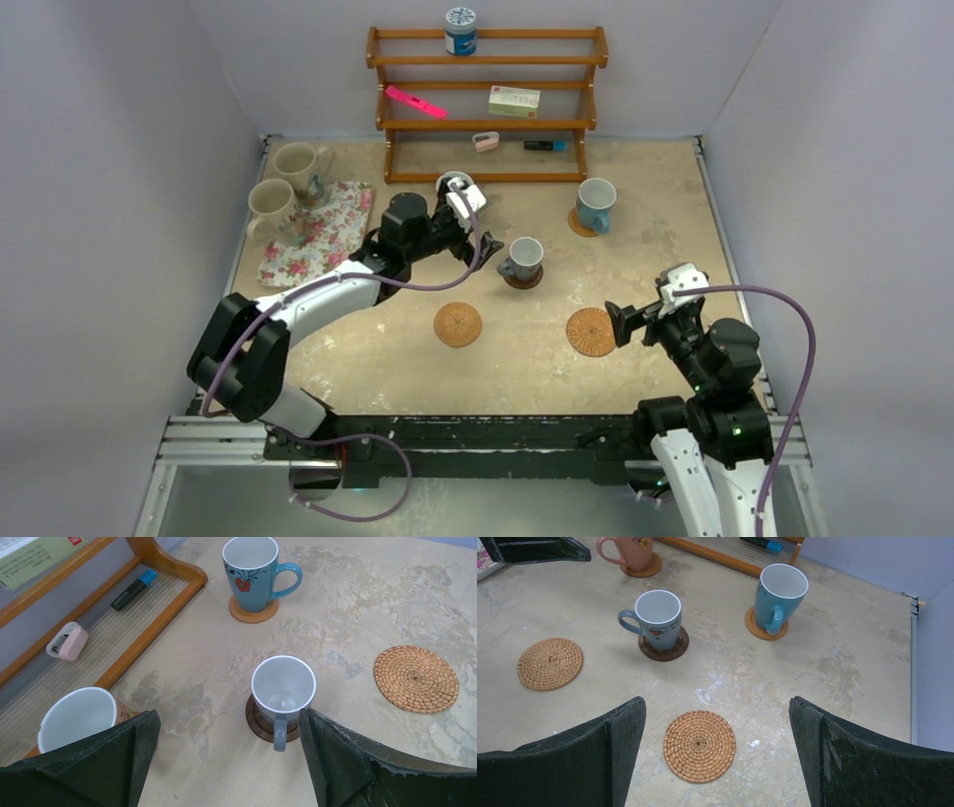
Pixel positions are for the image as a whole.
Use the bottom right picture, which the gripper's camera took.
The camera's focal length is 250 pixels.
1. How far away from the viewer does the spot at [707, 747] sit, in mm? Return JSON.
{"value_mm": 362}
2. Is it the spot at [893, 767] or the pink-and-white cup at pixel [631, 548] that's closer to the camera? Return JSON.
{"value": "spot at [893, 767]"}
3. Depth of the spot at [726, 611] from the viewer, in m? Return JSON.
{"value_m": 0.501}
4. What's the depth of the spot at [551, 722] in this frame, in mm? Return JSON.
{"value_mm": 358}
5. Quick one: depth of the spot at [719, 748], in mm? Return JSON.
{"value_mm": 363}
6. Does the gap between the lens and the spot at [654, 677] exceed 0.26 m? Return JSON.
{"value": true}
